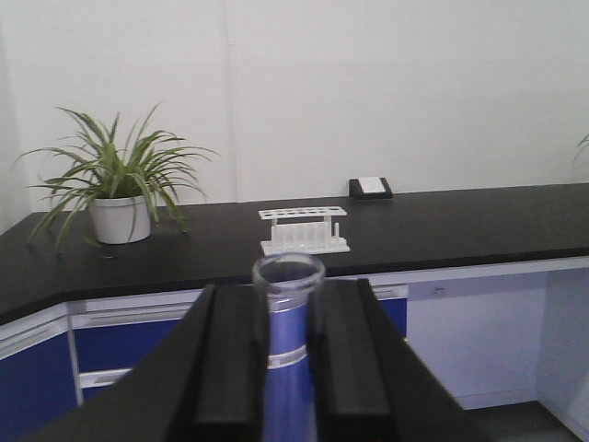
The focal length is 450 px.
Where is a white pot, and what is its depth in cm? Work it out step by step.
Pixel: (121, 221)
Opposite edges: (118, 198), (121, 243)
Span in the image = √((121 − 118)² + (243 − 198)²) = 45 px
Physical span ≈ 12.6 cm
Distance from the camera = focal length × physical span / span in the image = 450 × 12.6 / 45 = 126.0 cm
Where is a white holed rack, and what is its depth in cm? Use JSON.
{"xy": [316, 237], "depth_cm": 115.9}
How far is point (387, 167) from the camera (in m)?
1.778
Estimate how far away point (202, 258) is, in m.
1.105
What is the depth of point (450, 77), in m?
1.742
